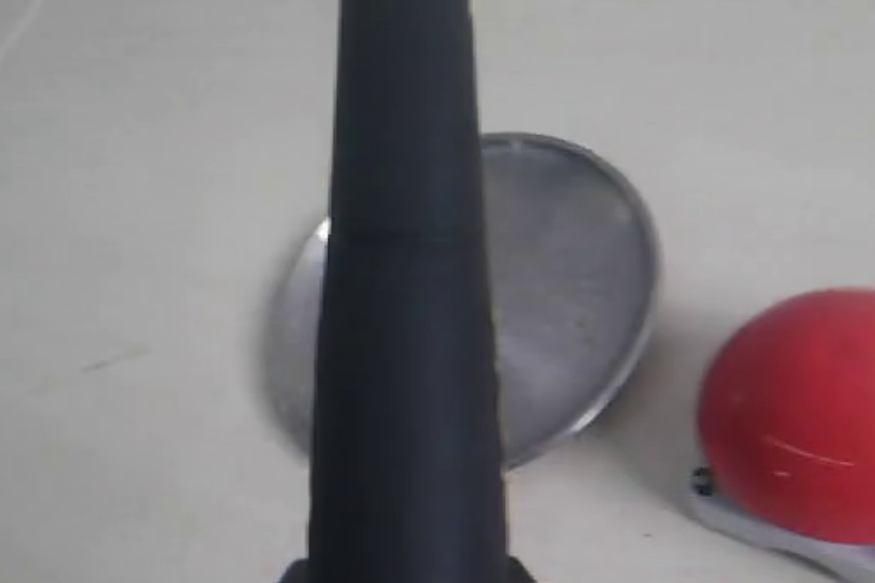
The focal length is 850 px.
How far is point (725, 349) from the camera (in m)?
0.294
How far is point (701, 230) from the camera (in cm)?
39.6
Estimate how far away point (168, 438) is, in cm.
47.6
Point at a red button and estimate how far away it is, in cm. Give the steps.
Position in the image: (825, 397)
Edges: (824, 292), (824, 539)
Span in the image = 539 - 292 = 247 px
Physical span ≈ 8.0 cm
Depth = focal length · physical span / span in the image = 850 · 8.0 / 247 = 27.5 cm
